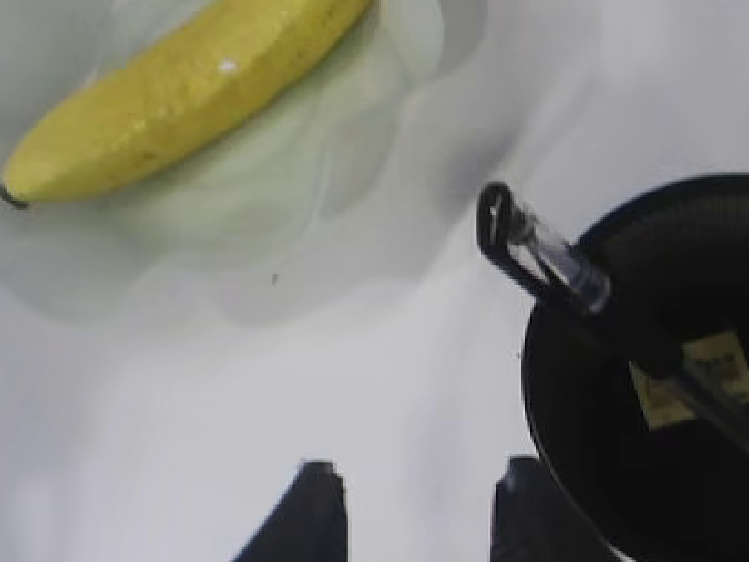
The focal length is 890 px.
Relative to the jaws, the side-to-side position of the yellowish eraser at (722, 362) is 9 cm right.
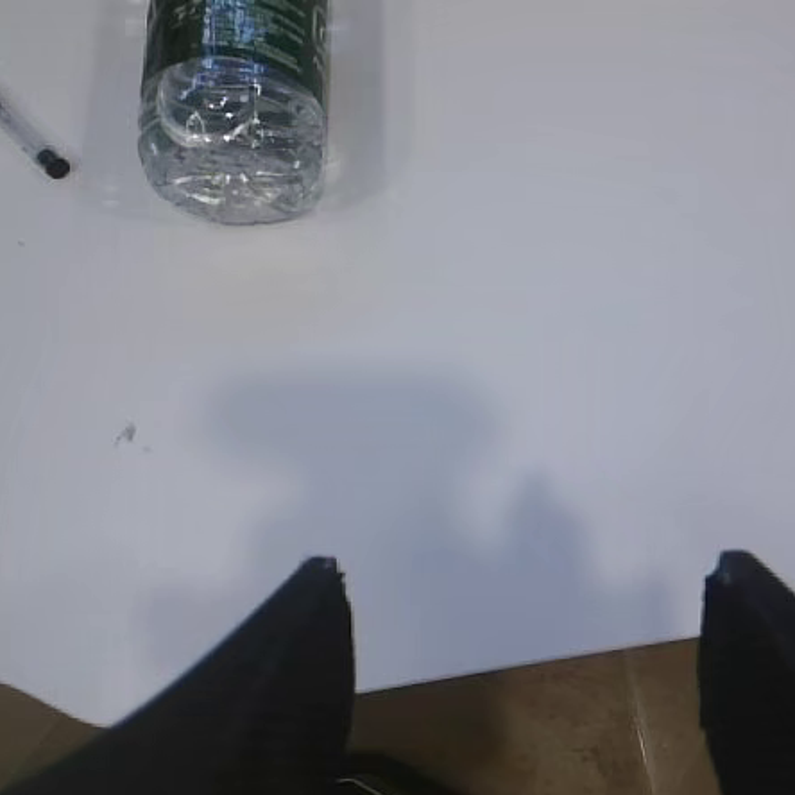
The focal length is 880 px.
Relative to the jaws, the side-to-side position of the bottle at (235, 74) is 9 cm left.
